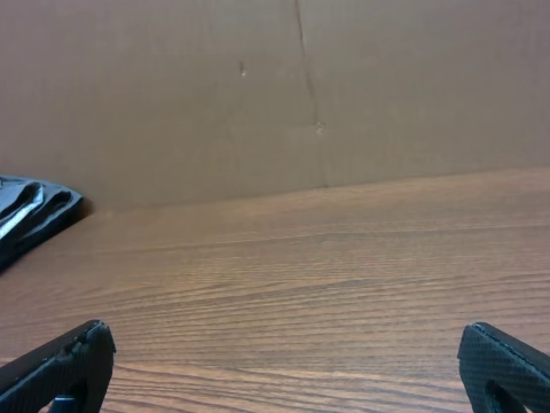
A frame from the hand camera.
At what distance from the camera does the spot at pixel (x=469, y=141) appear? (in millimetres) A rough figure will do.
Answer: Around 547 mm
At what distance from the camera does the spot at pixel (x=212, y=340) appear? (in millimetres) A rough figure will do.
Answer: Around 368 mm
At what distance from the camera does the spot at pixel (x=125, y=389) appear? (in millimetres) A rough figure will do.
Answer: Around 337 mm
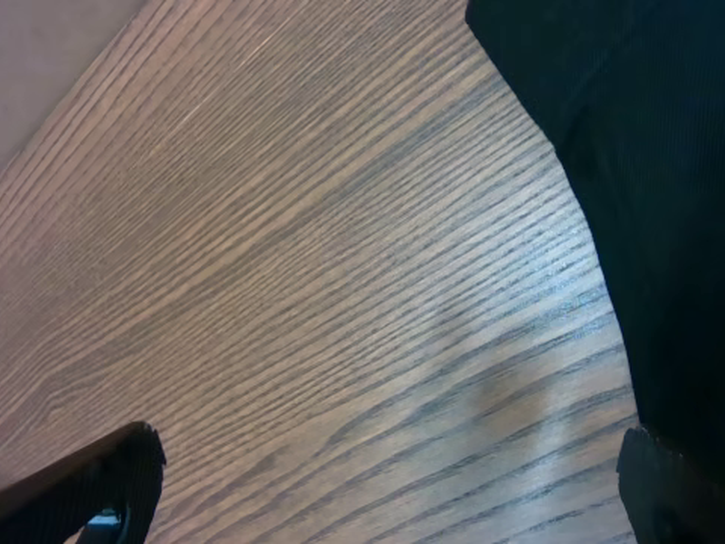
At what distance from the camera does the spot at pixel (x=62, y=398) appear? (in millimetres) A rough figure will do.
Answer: Around 303 mm
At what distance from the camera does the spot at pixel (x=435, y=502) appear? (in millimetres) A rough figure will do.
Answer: Around 183 mm
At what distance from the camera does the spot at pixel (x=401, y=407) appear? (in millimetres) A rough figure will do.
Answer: Around 192 mm
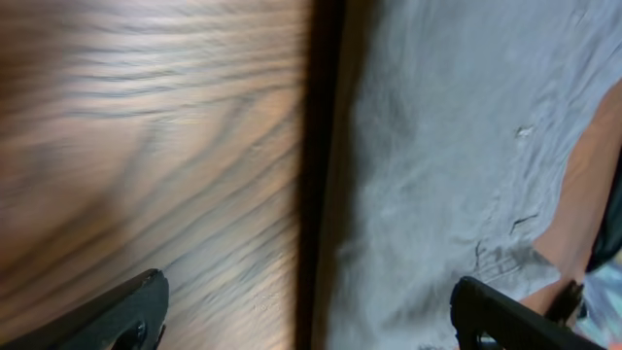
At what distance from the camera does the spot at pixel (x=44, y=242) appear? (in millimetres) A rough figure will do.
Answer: Around 95 mm
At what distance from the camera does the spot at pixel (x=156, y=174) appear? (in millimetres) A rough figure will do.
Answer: Around 109 mm
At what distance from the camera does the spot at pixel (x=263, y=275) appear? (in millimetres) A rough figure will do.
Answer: Around 150 mm
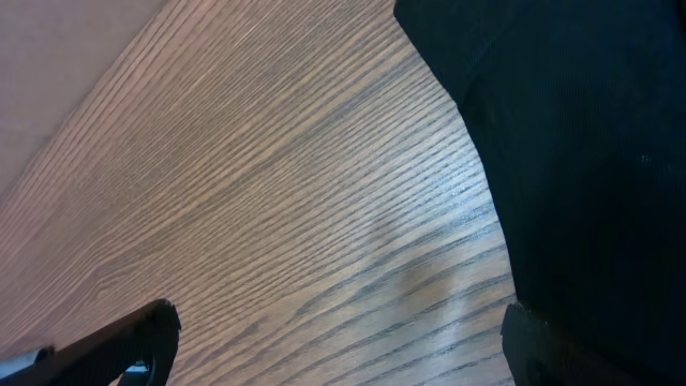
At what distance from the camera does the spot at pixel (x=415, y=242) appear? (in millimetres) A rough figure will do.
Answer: Around 176 mm
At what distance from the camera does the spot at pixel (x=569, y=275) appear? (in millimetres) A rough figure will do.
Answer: Around 136 mm
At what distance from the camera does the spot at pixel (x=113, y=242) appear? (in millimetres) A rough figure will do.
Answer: Around 291 mm
